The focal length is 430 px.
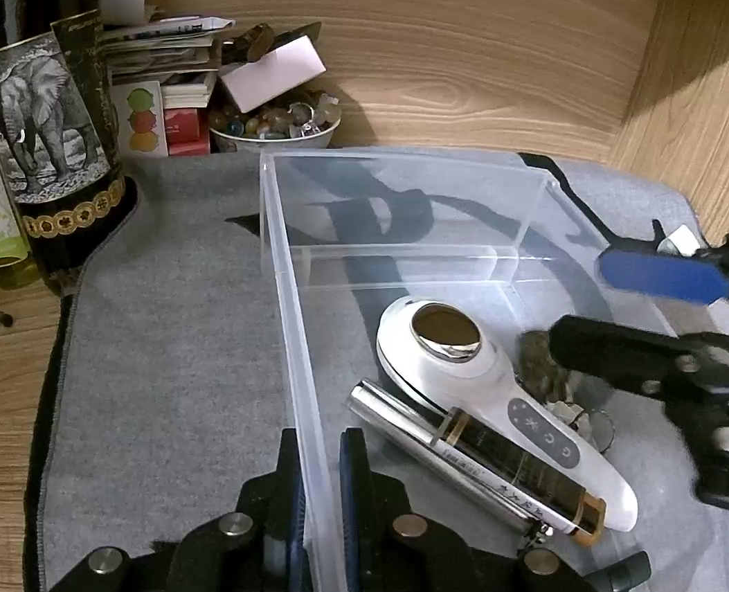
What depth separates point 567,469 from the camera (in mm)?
153

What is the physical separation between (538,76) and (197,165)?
0.384 meters

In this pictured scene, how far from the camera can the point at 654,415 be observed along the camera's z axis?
0.206 metres

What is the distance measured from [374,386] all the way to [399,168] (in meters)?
0.105

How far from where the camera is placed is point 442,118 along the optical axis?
1.397 ft

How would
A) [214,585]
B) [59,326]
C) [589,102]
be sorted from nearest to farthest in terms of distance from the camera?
[214,585]
[59,326]
[589,102]

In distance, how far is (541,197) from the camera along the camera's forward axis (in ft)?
0.754

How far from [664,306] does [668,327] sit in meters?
0.181

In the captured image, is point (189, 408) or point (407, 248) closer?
point (189, 408)

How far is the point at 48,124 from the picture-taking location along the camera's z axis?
14.5 centimetres

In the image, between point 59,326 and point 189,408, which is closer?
point 189,408

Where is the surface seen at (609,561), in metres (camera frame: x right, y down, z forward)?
(0.116, 0.116, 0.142)

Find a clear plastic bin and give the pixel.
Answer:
(393,161)

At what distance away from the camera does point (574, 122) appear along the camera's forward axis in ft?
1.532

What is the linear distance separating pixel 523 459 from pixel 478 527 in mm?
35

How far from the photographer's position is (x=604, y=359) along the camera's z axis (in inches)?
4.89

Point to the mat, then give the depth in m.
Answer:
(174, 338), 0.196 m

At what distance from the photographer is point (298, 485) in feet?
0.282

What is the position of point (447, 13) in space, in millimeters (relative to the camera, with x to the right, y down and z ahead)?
(87, -277, 344)

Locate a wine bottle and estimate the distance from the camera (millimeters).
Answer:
(48, 95), 137 millimeters
